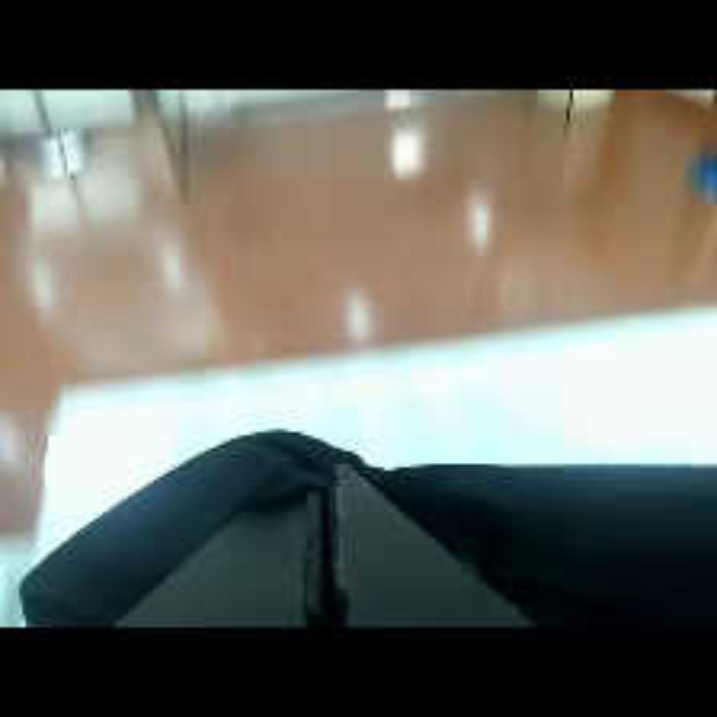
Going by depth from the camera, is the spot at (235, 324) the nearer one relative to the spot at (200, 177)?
Yep.
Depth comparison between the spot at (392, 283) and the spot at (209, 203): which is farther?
The spot at (209, 203).
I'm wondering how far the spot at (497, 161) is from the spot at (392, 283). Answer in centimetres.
30.3 cm.
